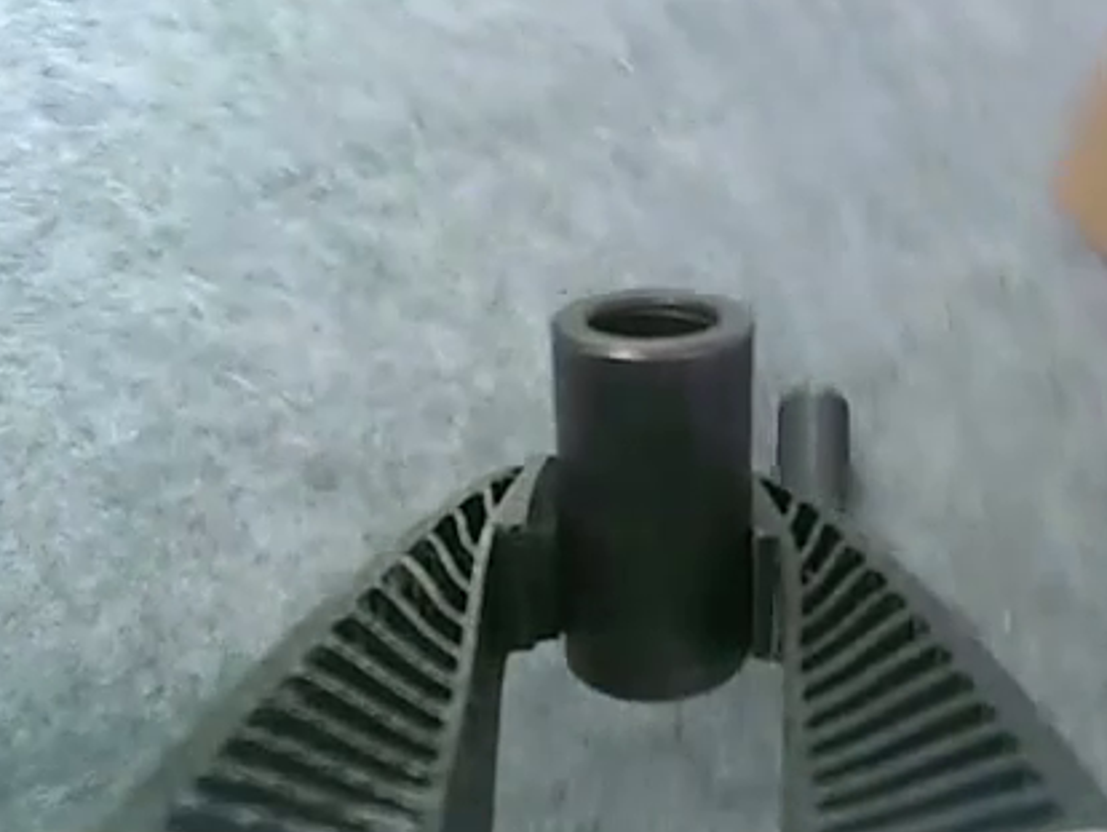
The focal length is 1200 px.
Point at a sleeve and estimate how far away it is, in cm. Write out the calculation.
Position in the image: (648, 416)
Opposite edges: (652, 290), (652, 702)
Size in the image = 702 - 290 = 412 px
Physical size ~ 4.3 cm
Distance = focal length * physical size / size in the image = 1200 * 4.3 / 412 = 12.5 cm
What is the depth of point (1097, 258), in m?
0.36
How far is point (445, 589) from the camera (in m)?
0.11
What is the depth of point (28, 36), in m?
0.36
